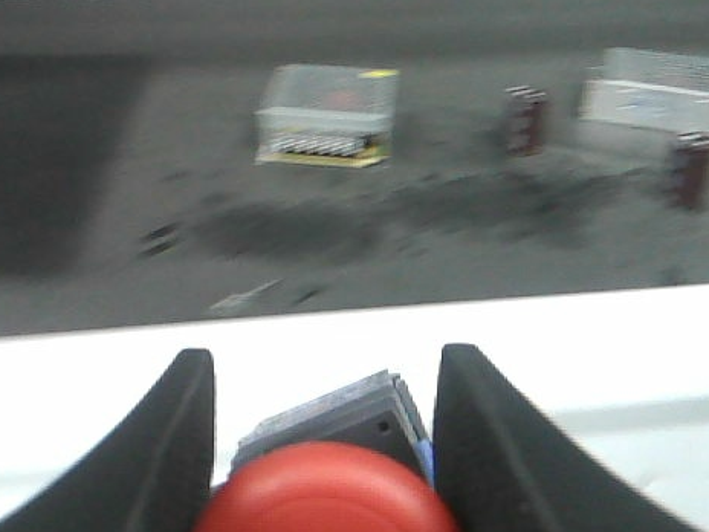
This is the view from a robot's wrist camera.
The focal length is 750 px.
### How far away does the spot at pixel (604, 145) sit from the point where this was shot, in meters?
0.647 m.

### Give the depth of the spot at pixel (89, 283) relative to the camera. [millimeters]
461 mm.

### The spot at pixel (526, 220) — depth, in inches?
21.2 in.

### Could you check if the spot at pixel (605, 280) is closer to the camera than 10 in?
No.

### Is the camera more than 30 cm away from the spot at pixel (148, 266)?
Yes.

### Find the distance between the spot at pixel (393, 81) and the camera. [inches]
29.4 in.

